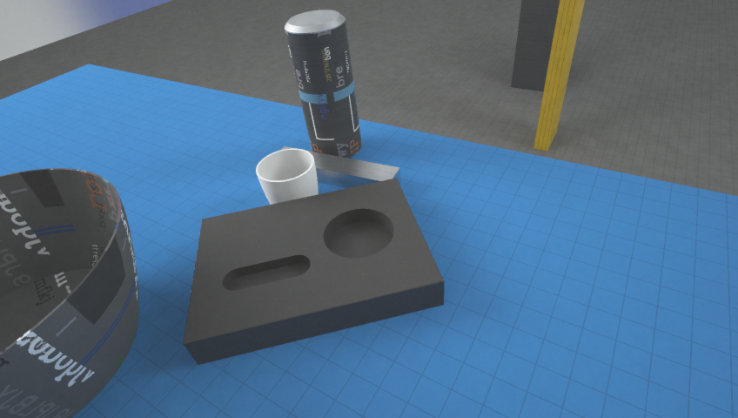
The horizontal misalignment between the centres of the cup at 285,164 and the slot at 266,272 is 0.104 m.
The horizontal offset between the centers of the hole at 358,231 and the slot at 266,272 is 0.071 m.
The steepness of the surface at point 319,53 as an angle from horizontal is 90°.
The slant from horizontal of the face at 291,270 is 1°.
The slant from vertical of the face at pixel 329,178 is 0°.
